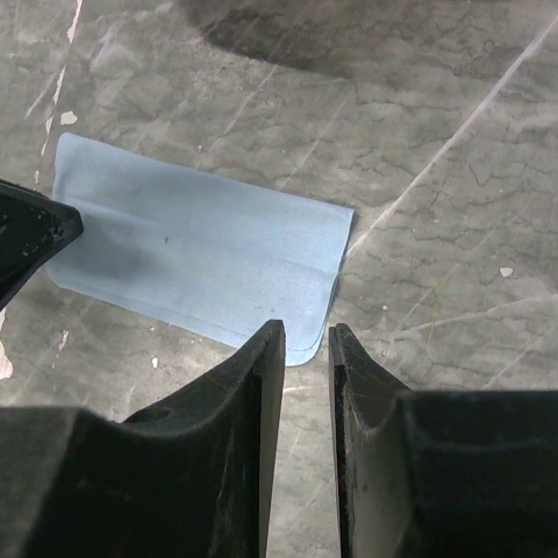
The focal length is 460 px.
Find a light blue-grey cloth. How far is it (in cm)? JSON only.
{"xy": [210, 255], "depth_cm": 19.6}
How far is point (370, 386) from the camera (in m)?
0.094
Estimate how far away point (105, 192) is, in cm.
20.5
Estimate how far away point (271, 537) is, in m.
0.198
